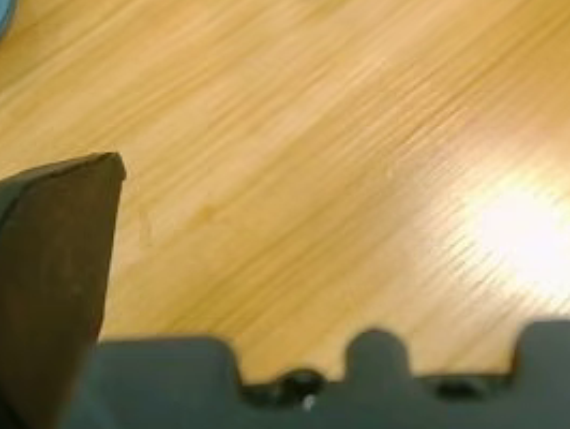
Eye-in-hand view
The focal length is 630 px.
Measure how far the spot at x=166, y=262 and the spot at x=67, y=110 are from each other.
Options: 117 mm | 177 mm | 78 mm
78 mm
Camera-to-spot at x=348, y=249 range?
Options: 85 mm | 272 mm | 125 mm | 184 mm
272 mm
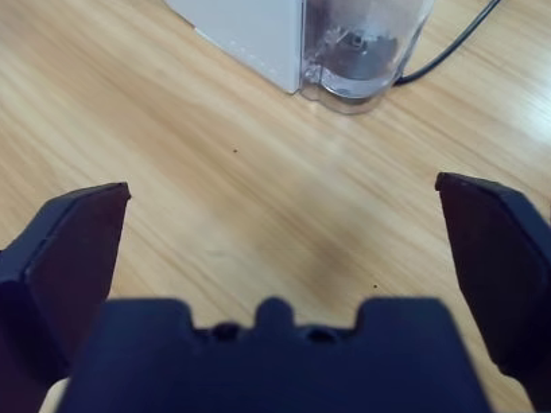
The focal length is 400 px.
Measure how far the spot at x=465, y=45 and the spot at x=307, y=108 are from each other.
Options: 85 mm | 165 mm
165 mm
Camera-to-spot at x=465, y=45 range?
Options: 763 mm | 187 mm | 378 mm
378 mm
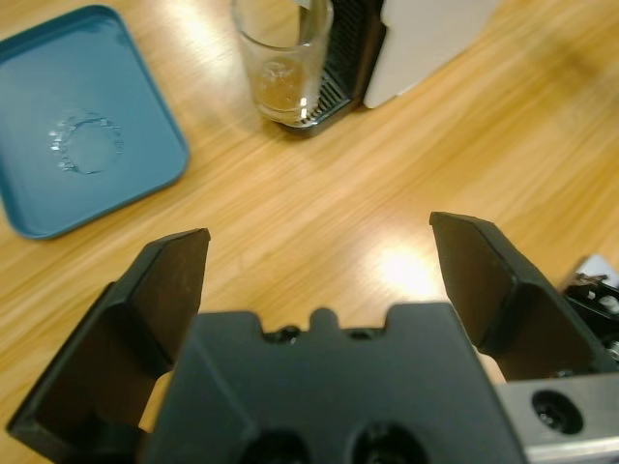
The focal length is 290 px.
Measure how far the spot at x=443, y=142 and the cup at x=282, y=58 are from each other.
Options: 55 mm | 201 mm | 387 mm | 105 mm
201 mm
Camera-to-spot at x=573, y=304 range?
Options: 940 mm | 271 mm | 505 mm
271 mm
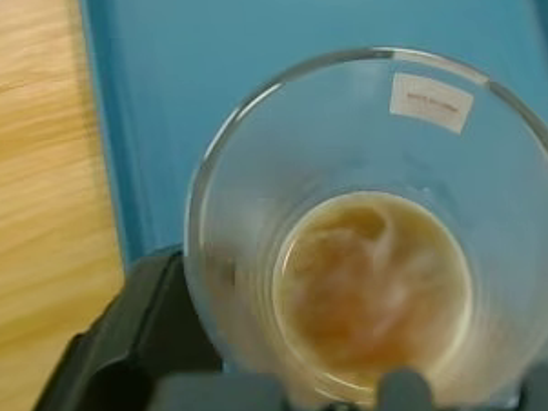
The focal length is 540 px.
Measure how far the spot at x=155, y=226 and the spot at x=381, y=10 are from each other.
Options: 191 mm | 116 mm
116 mm
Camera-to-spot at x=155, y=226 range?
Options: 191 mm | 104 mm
191 mm
